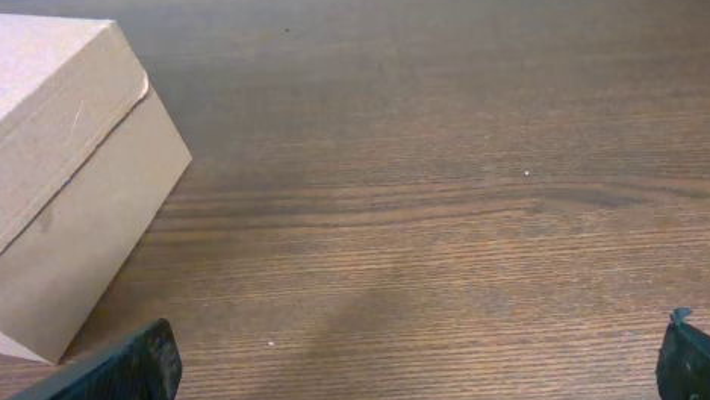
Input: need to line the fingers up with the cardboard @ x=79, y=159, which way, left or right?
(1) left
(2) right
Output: 1
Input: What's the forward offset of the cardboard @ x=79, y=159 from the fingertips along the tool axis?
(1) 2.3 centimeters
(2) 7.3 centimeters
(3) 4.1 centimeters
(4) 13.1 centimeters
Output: 4
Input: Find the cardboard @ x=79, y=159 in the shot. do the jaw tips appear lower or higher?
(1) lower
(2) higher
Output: 1
